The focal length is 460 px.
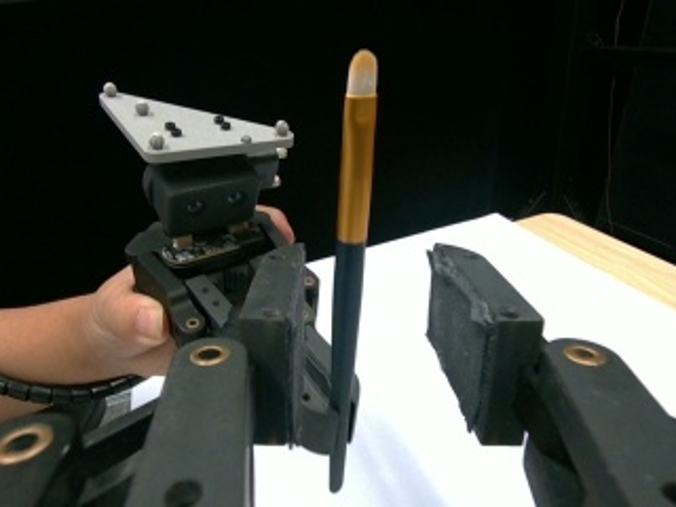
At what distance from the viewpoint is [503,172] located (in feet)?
5.34

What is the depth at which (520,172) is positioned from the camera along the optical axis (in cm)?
162.6

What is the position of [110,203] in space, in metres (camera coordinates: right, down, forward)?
(-0.564, -0.123, 1.125)

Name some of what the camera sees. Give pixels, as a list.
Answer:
- brush (347, 263)

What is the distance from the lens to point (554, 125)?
141.8 cm

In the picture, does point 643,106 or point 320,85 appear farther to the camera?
point 643,106

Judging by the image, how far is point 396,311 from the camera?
1.565 feet

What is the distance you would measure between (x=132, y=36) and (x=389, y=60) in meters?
0.67

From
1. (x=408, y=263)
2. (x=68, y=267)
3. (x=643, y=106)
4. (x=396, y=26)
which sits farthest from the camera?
(x=643, y=106)

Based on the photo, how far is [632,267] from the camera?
529mm

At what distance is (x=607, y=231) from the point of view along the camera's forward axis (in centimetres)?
157.5

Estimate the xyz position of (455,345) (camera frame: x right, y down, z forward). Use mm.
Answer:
(23, 18, 92)

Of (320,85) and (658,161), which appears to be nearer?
(320,85)

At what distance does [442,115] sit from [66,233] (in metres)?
1.11

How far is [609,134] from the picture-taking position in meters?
1.42

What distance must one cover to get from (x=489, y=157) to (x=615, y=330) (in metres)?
1.25

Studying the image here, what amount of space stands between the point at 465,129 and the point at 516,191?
323 millimetres

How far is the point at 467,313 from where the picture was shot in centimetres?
8.5
